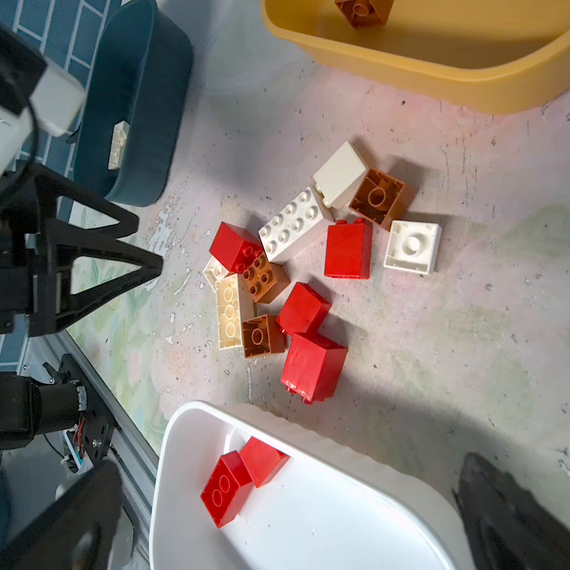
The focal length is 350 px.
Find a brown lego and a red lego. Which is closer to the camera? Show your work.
Brown lego: pixel (263, 336), depth ~ 30.0 cm
Red lego: pixel (349, 238), depth ~ 26.6 cm
Comparison: 26.6 < 30.0
Answer: red lego
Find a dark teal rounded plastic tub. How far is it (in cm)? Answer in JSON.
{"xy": [120, 95], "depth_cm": 52.7}
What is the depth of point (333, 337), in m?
0.281
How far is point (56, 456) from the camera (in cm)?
58.0
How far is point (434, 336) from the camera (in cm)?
23.4
